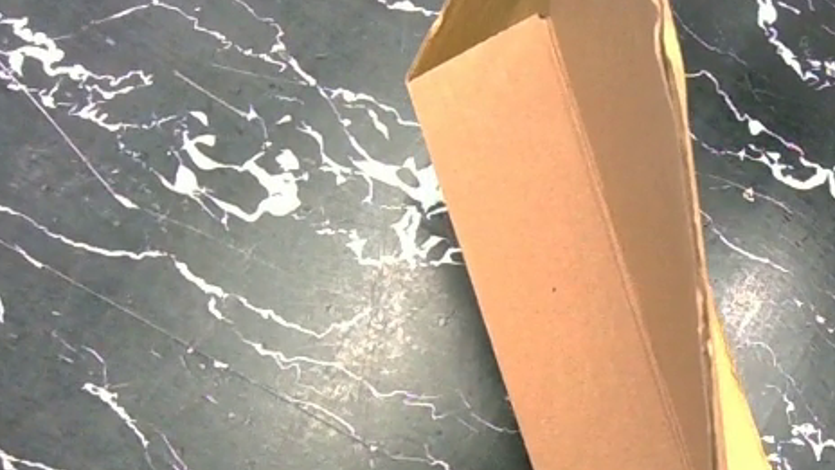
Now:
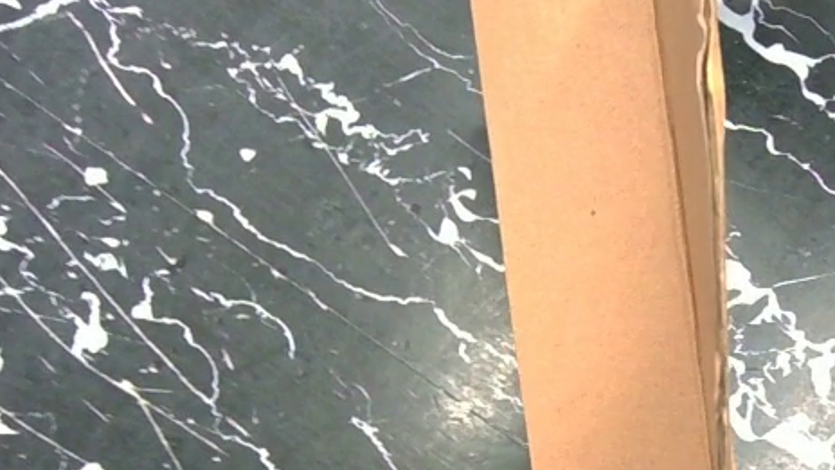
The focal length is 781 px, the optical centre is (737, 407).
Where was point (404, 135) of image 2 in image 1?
[121, 77]
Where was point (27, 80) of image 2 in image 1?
out of view
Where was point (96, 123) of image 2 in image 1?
out of view
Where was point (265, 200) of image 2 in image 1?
out of view
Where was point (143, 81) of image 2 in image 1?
out of view
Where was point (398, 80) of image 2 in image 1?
[109, 16]
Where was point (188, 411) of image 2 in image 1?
out of view
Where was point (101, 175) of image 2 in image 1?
out of view
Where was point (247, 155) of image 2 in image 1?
out of view
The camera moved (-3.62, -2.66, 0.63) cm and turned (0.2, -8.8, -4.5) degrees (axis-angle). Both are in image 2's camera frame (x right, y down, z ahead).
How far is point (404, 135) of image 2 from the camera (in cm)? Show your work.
Match in image 1: (121, 77)
Lens distortion: too large to triangulate
Depth by eye: about 29.2 cm
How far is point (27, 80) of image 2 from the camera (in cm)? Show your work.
Match in image 1: out of view, so can't triangulate
Depth by eye: about 26.4 cm
